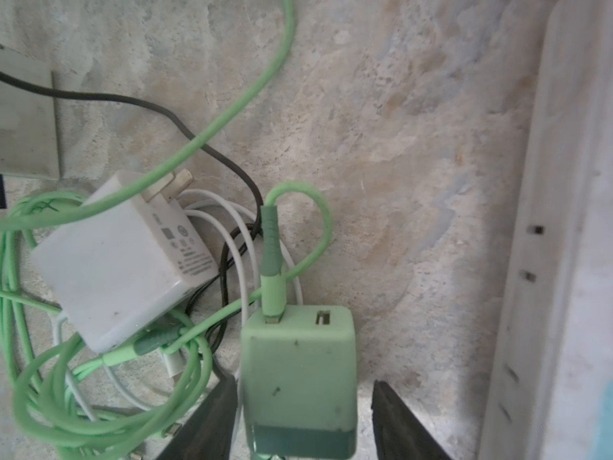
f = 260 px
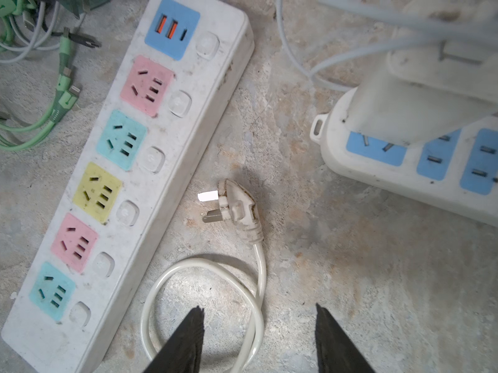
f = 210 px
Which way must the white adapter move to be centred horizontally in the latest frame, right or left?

left

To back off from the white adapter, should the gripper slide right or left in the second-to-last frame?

right

